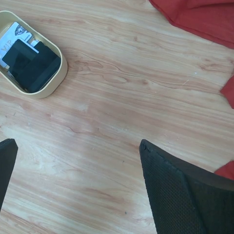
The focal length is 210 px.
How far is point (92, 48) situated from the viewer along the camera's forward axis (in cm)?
39.1

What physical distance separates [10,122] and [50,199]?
165 millimetres

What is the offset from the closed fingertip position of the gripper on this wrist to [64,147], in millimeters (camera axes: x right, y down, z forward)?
(-65, 37, 222)

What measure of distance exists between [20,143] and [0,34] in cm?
23.6

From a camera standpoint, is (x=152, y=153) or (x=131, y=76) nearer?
(x=152, y=153)

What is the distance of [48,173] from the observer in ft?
1.19

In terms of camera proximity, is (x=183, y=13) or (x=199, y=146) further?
(x=183, y=13)

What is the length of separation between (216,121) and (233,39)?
0.14 meters

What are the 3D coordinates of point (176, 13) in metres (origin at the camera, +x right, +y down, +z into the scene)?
(0.101, -0.178, 0.377)

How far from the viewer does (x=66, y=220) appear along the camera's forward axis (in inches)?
13.76

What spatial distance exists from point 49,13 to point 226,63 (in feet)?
1.11

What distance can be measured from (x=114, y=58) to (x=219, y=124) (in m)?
0.20

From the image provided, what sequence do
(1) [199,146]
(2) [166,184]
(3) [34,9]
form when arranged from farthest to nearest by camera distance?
(3) [34,9] → (1) [199,146] → (2) [166,184]

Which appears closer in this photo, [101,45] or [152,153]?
[152,153]

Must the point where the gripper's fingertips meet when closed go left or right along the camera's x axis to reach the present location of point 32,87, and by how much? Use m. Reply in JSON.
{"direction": "left", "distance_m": 0.127}

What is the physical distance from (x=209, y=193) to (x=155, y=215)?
5.7 cm

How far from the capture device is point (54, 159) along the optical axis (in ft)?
1.20

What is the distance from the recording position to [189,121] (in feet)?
1.19

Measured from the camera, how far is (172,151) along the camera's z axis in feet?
1.17

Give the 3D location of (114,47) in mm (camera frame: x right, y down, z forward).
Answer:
(-6, -127, 389)

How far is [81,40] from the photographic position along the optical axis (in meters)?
0.40

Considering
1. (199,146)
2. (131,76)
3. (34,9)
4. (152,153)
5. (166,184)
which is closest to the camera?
(166,184)

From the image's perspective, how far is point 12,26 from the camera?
0.40 meters

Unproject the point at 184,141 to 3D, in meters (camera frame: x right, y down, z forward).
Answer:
(0.106, 0.040, 0.358)

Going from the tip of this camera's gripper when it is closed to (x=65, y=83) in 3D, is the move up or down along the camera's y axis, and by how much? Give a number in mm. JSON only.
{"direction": "up", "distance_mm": 83}

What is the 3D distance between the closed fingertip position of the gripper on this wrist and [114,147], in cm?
22.0

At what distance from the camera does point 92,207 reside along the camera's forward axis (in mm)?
351
